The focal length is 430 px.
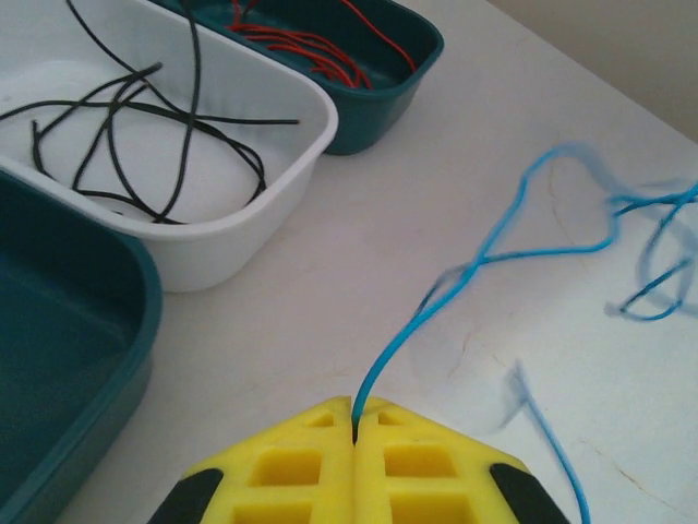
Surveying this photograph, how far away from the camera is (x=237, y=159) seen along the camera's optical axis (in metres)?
0.301

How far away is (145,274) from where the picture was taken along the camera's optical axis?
0.164 m

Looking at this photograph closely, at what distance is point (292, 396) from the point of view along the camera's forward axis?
21.5 centimetres

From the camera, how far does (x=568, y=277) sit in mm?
313

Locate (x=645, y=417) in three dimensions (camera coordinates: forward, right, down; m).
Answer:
(0.255, 0.177, 0.094)

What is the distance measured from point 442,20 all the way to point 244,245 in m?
0.476

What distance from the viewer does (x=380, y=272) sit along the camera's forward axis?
276 millimetres

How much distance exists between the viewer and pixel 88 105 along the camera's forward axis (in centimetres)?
29.9

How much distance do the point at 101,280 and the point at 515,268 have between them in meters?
0.257

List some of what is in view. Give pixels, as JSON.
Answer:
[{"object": "blue cable", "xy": [480, 261]}]

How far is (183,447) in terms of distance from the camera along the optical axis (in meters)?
0.190

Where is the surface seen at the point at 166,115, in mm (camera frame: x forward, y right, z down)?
(308, -133, -105)

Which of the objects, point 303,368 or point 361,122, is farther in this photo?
point 361,122

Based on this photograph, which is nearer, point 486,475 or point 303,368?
point 486,475

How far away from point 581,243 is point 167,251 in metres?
0.306

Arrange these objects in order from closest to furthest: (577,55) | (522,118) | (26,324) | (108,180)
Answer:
(26,324) → (108,180) → (522,118) → (577,55)

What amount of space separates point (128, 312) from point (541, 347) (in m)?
0.238

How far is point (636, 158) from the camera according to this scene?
1.458ft
